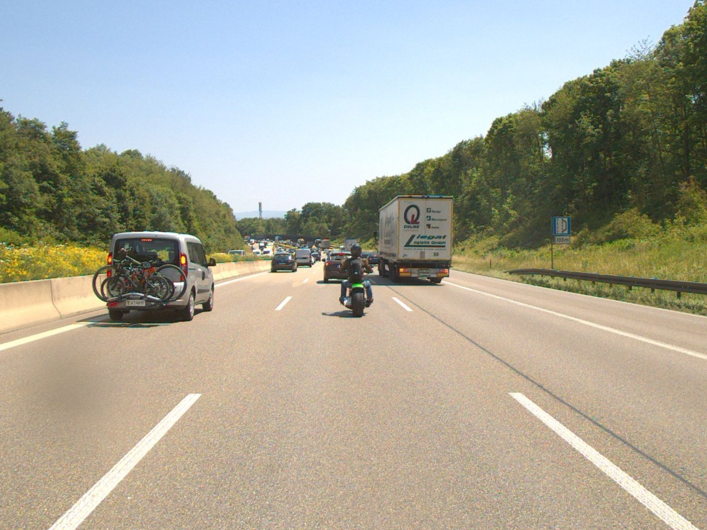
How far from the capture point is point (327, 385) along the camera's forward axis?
8.87 m

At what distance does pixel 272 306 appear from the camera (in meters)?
21.1

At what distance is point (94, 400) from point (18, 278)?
875 centimetres

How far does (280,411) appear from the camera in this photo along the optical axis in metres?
7.41

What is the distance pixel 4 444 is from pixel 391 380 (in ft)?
14.5

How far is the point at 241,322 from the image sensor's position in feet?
54.1

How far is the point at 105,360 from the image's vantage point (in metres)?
10.7

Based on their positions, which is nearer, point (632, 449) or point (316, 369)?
point (632, 449)

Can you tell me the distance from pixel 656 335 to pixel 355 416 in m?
9.15

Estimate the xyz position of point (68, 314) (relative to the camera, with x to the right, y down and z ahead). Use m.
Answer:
(-6.24, 1.02, 17.25)

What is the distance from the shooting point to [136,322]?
1623 cm

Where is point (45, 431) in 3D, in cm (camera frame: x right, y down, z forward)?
(-258, 133, 659)

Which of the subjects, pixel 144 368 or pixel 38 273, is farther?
pixel 38 273

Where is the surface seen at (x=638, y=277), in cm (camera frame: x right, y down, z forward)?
(958, 40, 2647)

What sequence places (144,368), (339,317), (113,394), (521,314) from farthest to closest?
(521,314) > (339,317) > (144,368) > (113,394)

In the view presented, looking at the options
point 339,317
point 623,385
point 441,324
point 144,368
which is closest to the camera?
point 623,385

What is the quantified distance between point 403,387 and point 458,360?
7.72 ft

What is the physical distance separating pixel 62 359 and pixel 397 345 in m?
5.03

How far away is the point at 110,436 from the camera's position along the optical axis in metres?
6.37

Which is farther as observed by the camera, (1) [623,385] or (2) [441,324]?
(2) [441,324]

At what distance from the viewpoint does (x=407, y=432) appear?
659 cm

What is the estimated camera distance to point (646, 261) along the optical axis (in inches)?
1238

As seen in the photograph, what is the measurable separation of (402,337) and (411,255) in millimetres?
22148
